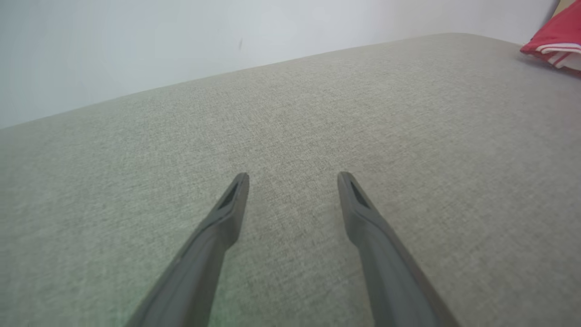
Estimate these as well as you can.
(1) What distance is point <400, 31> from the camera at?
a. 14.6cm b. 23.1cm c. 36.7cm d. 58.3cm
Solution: d. 58.3cm
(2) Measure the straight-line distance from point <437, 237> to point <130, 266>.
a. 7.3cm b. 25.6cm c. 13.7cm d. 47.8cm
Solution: c. 13.7cm
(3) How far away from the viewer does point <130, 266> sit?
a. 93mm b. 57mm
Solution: a. 93mm
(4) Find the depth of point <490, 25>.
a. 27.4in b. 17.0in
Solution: a. 27.4in
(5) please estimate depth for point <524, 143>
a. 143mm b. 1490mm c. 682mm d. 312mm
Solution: a. 143mm
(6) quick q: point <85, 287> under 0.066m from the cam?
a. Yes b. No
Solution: b. No
